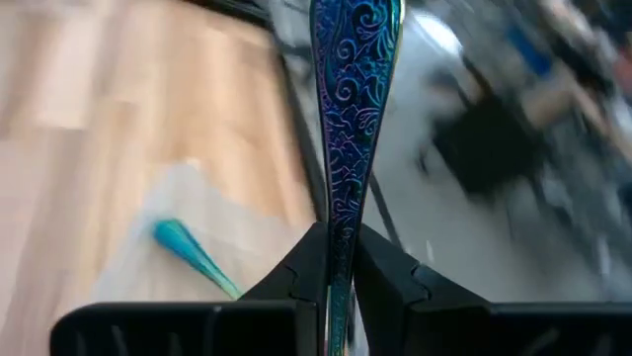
Looking at the iridescent purple-teal patterned metal spoon at (353, 90) and the surface at (532, 286), the one further back is the surface at (532, 286).
From where the picture was taken, the surface at (206, 28) is about 0.52 meters away.
The distance from the camera to the surface at (523, 136) is 1.90 meters.
